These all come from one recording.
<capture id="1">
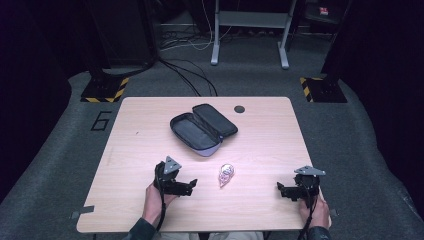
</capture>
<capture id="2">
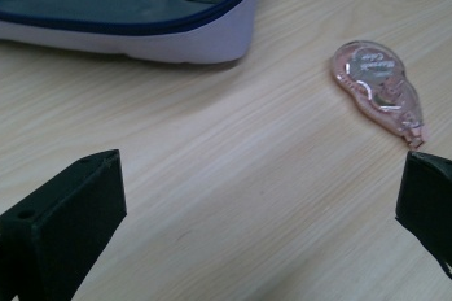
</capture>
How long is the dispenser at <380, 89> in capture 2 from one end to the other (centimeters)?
8.6

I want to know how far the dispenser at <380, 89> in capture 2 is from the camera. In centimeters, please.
19.5

